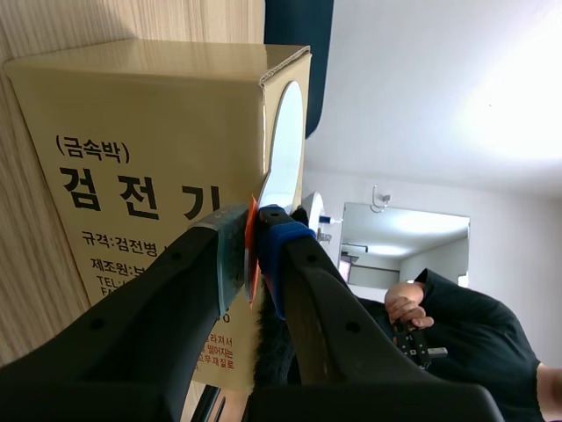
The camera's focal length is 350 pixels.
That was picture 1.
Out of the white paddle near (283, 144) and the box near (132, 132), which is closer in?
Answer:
The box.
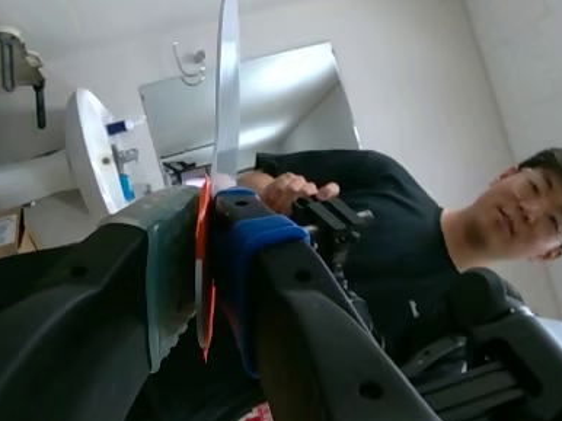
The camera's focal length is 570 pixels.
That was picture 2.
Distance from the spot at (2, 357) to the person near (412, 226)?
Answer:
1.06 m.
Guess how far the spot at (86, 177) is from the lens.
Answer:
2.23 m.
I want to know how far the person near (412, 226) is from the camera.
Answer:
1.09 m.
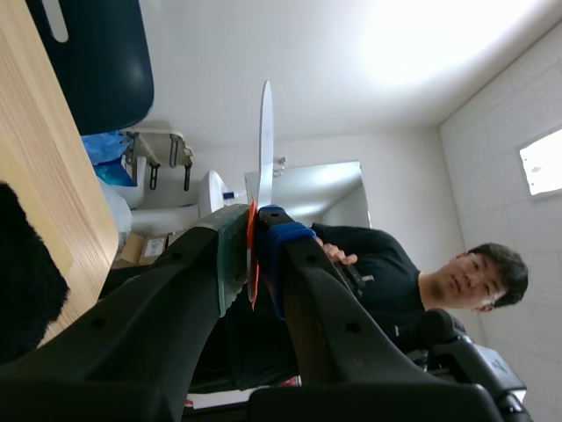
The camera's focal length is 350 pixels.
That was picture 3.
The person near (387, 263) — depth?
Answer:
1.09 m.
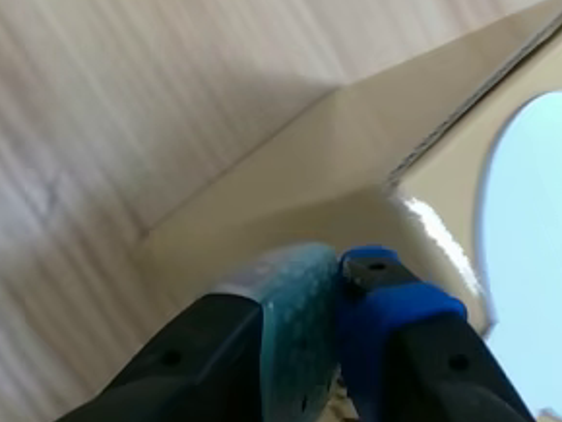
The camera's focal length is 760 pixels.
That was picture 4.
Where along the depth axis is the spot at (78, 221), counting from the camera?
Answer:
0.21 m.
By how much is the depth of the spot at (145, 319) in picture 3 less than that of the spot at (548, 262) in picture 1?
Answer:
2.23 m.
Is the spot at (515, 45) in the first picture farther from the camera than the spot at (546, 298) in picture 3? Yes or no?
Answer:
No.
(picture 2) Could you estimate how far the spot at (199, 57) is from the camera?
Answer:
2.56 m.
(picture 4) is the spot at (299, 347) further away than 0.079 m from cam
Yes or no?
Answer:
Yes.
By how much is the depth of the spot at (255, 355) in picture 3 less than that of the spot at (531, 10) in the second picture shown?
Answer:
1.23 m.
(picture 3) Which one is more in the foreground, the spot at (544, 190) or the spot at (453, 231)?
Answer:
The spot at (544, 190).
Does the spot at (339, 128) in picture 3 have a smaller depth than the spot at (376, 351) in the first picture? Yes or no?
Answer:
No.
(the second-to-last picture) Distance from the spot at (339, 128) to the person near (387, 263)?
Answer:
1.60 m.
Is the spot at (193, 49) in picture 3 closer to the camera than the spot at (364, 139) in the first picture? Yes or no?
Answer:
Yes.
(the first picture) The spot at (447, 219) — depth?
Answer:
2.51 m.
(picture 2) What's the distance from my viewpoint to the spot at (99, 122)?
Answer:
2.34 m.
